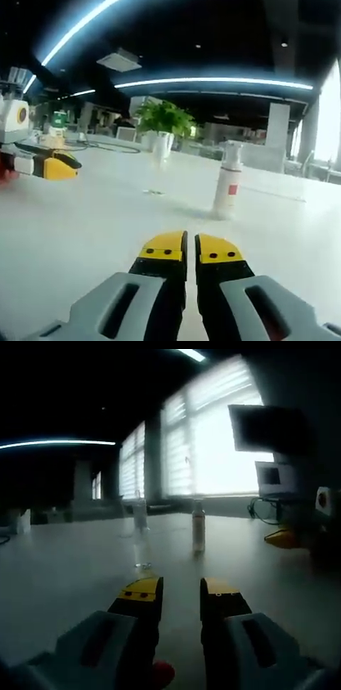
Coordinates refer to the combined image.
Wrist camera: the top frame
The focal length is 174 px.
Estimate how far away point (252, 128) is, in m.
5.147
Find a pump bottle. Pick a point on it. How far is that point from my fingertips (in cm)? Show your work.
Where the fingertips would meet: pixel (209, 221), depth ≈ 12.8 cm
Pump bottle: pixel (227, 188), depth ≈ 25.2 cm
Forward = object depth - fingertip depth = 25.2 - 12.8 = 12.4 cm
Right of the fingertips ≈ 3.6 cm
Down from the fingertips ≈ 0.1 cm
Total distance = √(forward² + right² + down²) = √(12.4² + 3.6² + 0.1²) = 12.9 cm
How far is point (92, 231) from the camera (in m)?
0.148
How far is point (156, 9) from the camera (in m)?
1.924
